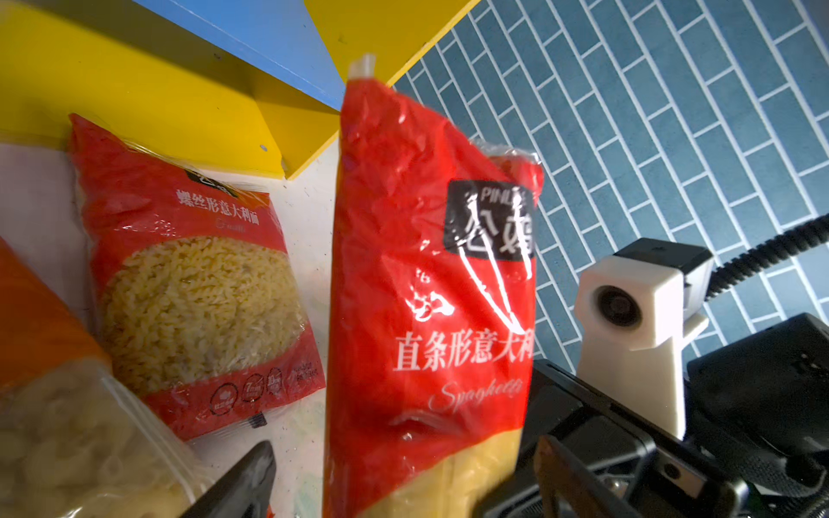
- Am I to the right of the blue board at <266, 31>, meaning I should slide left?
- yes
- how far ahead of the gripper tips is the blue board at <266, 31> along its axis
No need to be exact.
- About 0.26 meters along the axis.
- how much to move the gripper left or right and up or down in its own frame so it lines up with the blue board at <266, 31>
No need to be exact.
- The gripper should go 0.12 meters left and 0.16 meters up.
